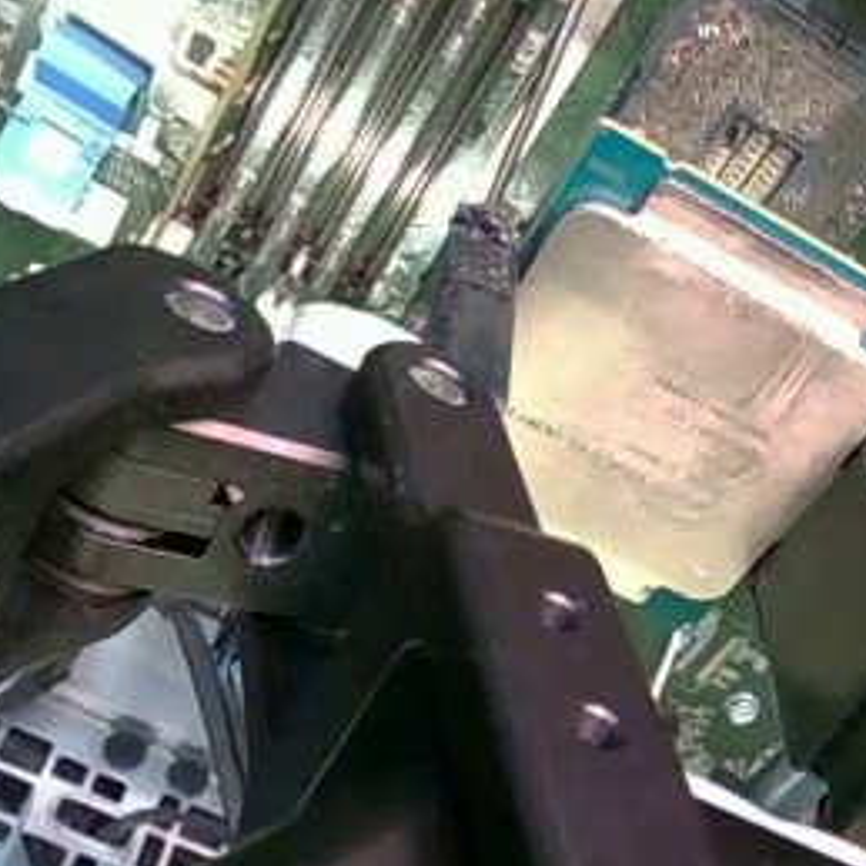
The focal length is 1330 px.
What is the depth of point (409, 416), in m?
0.104
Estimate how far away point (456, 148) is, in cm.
22.7
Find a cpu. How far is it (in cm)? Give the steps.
Pixel: (717, 356)
Edge pixels: (516, 288), (828, 483)
Size in the image = √((828 - 516)² + (483 - 288)²) = 368 px
True size ≈ 4.2 cm
Depth = focal length × true size / size in the image = 1330 × 4.2 / 368 = 15.2 cm
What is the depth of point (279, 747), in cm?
10.2
